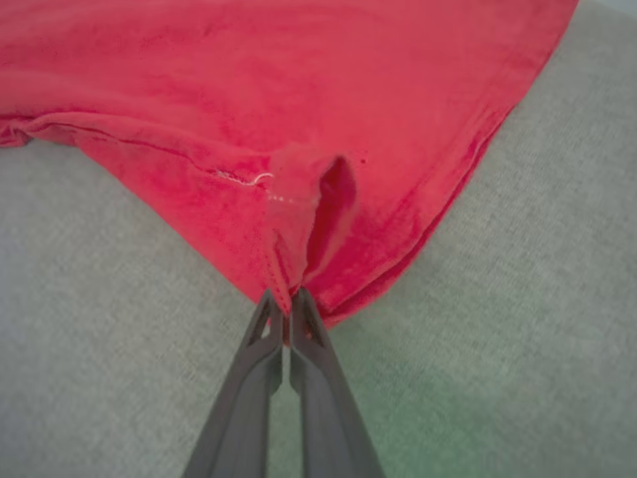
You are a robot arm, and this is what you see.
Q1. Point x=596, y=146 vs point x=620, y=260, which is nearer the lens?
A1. point x=620, y=260

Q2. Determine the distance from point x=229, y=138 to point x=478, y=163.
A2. 4.5 inches

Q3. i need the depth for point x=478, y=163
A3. 6.1 inches

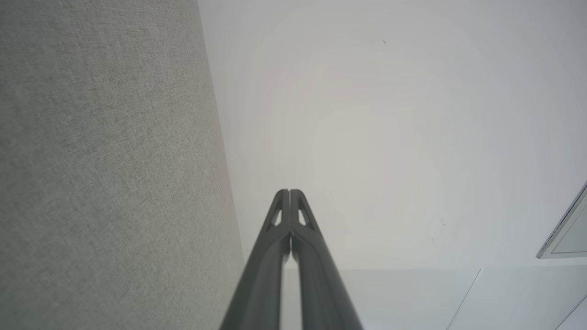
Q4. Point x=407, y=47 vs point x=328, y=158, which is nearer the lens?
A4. point x=407, y=47

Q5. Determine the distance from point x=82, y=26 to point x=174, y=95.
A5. 4.2 inches

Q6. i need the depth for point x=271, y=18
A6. 17.4 inches

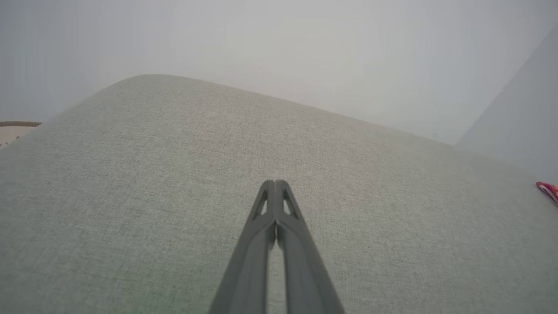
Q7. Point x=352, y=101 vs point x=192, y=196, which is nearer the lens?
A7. point x=192, y=196

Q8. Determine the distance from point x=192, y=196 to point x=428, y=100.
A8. 29.2 inches

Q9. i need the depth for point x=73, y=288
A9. 5.3 inches

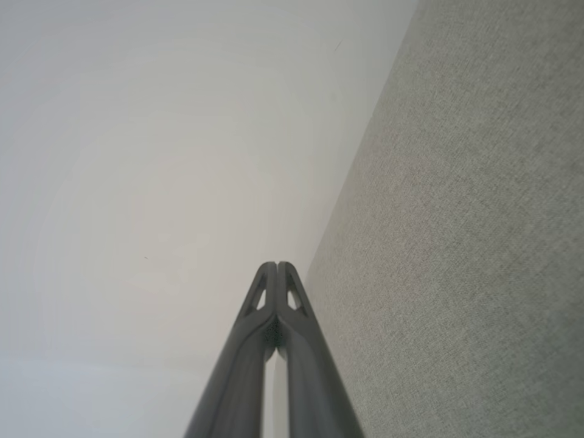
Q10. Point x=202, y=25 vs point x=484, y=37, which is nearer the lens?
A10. point x=484, y=37

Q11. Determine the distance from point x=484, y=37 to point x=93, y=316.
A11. 32.6 inches

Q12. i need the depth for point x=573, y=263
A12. 4.6 inches

